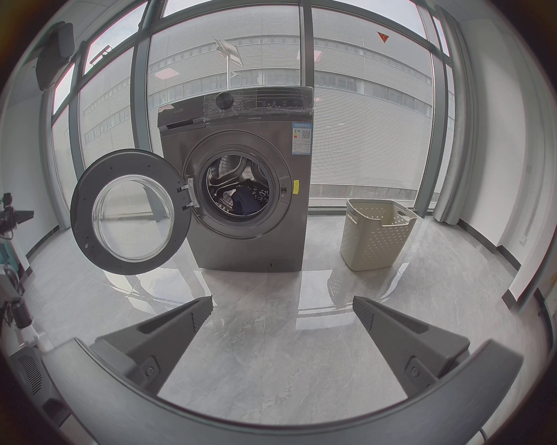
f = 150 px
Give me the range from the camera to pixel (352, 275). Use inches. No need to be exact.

around 30 in

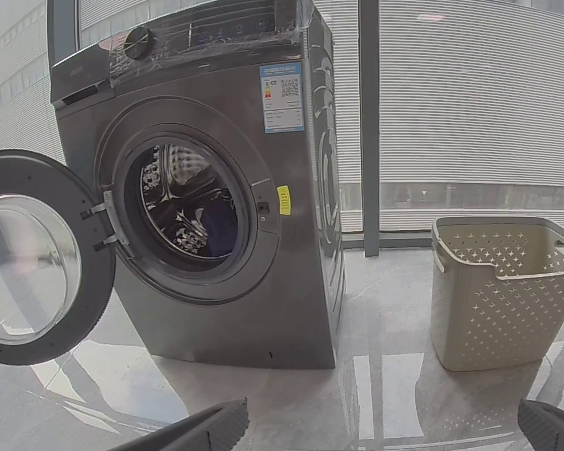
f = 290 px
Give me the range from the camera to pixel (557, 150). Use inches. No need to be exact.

around 36 in

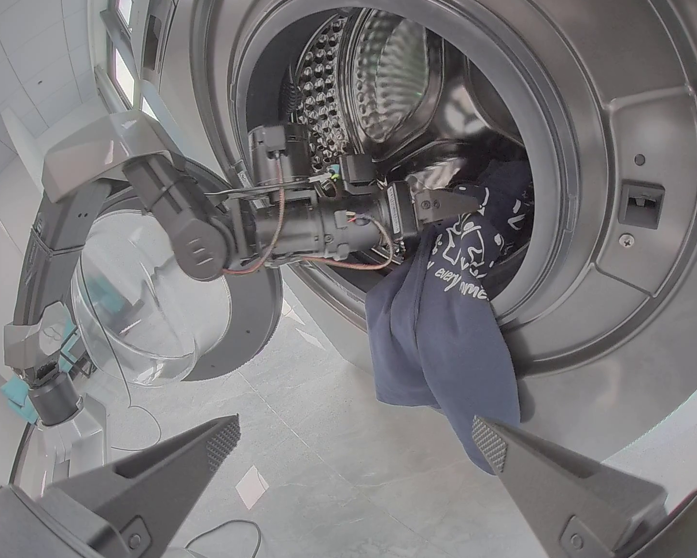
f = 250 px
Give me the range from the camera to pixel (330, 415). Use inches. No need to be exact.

around 22 in

